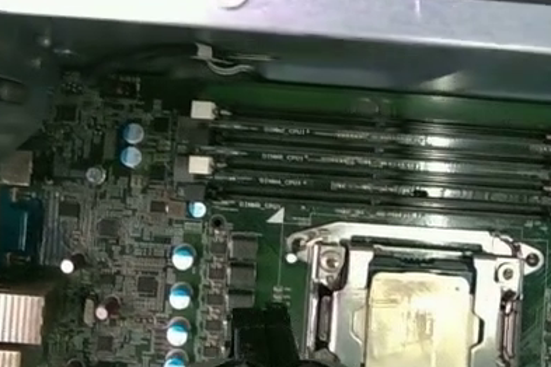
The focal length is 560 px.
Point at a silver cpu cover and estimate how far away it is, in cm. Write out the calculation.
Pixel: (422, 301)
Endpoints: (307, 308), (518, 322)
Span in pixels = sqrt((518 - 307)^2 + (322 - 308)^2) = 211 px
Actual span: about 8.2 cm
Depth = focal length * actual span / span in pixels = 560 * 8.2 / 211 = 21.8 cm
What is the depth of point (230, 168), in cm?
21.7
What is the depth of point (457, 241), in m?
0.218
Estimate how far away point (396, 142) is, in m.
0.220
